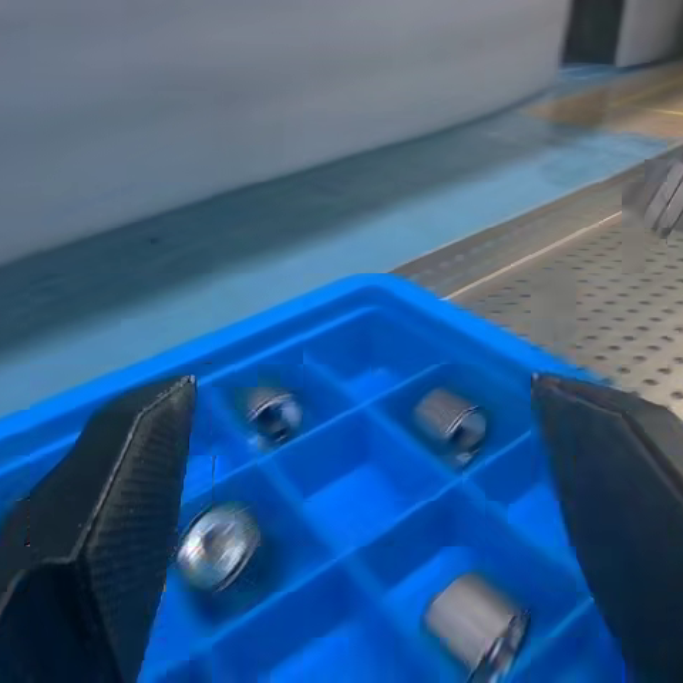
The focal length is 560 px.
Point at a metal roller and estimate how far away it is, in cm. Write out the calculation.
Pixel: (471, 618)
Edges: (455, 654), (501, 595)
Apparent size = √((501 − 455)² + (654 − 595)²) = 75 px
Physical size ≈ 2.4 cm
Depth = focal length × physical size / apparent size = 560 × 2.4 / 75 = 17.9 cm
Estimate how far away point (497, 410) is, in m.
0.248
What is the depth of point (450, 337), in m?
0.264
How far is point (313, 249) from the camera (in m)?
0.484
